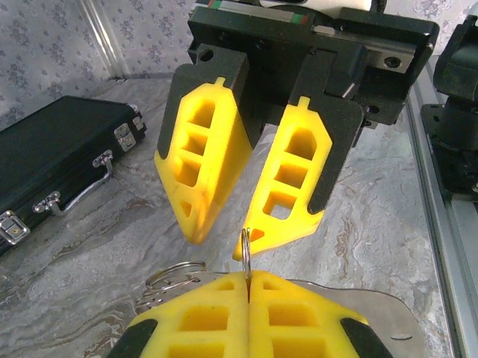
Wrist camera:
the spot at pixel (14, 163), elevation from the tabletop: 6.8 centimetres
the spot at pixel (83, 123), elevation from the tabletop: 6.8 centimetres
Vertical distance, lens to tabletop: 27.1 centimetres
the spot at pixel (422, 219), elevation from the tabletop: 0.0 centimetres
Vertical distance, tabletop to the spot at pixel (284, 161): 20.4 centimetres
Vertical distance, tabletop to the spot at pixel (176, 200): 19.0 centimetres
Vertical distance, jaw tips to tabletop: 18.3 centimetres
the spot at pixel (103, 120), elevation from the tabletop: 6.8 centimetres
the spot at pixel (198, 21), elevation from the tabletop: 24.2 centimetres
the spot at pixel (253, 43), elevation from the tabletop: 23.3 centimetres
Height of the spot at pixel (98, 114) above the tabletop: 6.8 centimetres
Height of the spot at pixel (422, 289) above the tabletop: 0.0 centimetres
